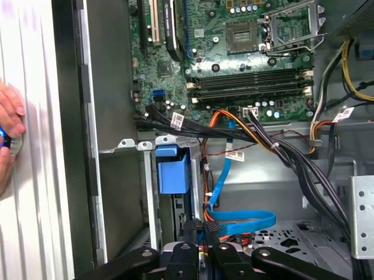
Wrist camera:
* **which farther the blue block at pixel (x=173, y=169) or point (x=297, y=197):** point (x=297, y=197)
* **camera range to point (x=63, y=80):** 18.4 cm
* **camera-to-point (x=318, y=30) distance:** 27.5 cm
